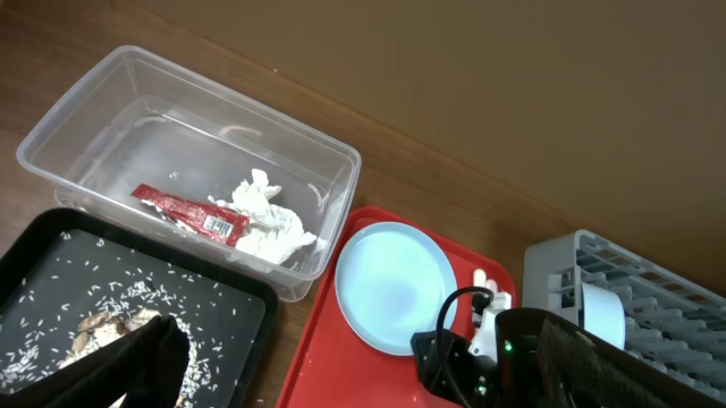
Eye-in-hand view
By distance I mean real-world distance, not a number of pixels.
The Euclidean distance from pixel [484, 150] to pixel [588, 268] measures 26.8 cm.
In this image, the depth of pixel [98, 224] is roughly 41.5 cm.
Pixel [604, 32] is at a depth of 44.1 cm.
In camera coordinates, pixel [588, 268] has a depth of 62.5 cm.
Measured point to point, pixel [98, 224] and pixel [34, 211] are 7.2 cm apart.
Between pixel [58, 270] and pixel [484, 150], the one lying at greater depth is pixel [484, 150].
